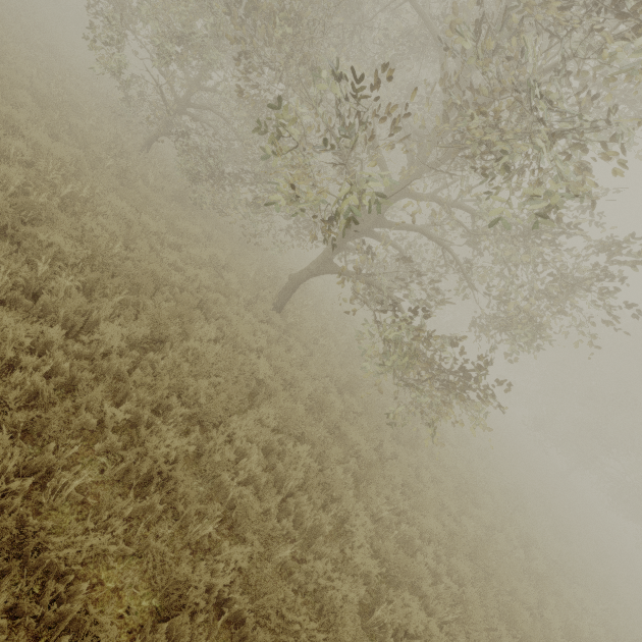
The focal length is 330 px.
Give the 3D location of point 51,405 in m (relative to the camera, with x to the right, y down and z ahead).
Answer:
(-3.03, 0.95, 3.66)

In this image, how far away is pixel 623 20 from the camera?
362 cm

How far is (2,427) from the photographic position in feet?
10.9

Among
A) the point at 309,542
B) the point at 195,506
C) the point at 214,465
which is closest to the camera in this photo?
the point at 195,506

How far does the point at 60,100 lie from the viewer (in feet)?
32.8

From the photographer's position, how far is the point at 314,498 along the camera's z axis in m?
5.24

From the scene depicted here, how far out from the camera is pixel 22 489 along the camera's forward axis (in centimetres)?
300

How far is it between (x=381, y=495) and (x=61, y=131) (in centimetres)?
1262

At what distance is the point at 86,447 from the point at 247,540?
231 centimetres

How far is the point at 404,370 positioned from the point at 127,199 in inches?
348

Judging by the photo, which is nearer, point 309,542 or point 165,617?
point 165,617

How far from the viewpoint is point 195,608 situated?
3203 mm

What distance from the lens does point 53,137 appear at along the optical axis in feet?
29.6

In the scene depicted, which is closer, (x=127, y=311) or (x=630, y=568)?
(x=127, y=311)

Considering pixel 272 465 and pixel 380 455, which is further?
pixel 380 455

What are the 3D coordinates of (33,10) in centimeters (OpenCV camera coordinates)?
(-1516, -1633, 1708)

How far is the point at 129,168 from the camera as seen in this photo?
33.6ft

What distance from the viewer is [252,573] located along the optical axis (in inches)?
166

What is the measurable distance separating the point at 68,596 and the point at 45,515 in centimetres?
81

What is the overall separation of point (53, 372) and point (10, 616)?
8.28ft

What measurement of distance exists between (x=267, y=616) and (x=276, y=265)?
12437 millimetres

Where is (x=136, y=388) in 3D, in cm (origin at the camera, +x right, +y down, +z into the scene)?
(-286, 105, 504)

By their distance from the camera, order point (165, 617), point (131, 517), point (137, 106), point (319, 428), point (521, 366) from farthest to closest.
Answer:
point (521, 366), point (137, 106), point (319, 428), point (131, 517), point (165, 617)
